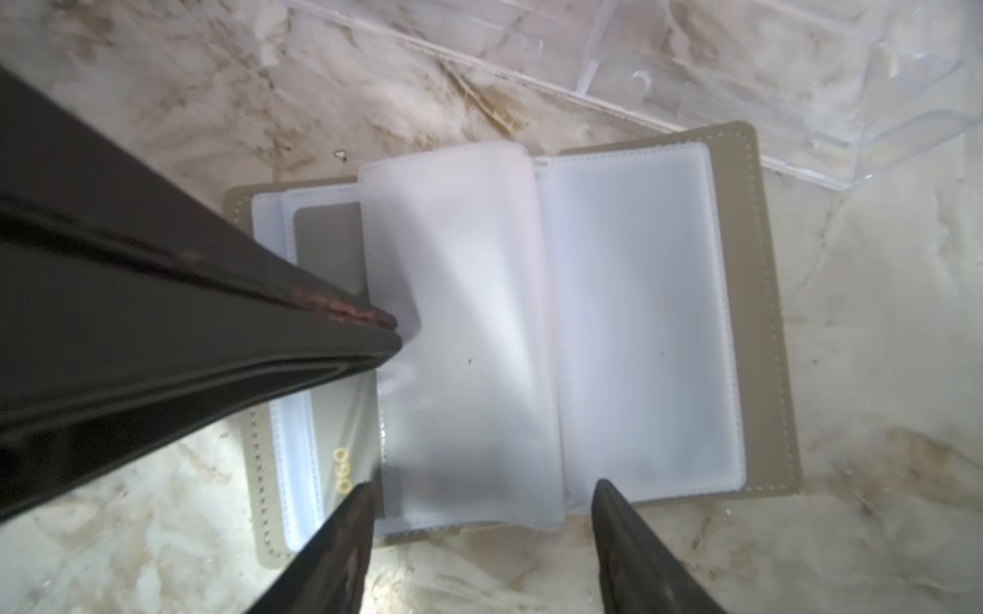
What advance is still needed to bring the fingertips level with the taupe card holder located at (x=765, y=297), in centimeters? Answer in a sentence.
The approach depth from the fingertips to the taupe card holder located at (x=765, y=297) is about 4cm.
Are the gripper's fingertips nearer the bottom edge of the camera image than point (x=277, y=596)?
No.
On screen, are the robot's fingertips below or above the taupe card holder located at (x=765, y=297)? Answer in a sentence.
The robot's fingertips appear below the taupe card holder located at (x=765, y=297) in the frame.
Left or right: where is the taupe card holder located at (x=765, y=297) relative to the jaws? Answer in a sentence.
To reach the taupe card holder located at (x=765, y=297), the hand has to go right.
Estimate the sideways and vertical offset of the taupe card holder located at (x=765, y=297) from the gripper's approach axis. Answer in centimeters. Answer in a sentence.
The sideways and vertical offset from the gripper's axis to the taupe card holder located at (x=765, y=297) is 9cm right and 4cm up.
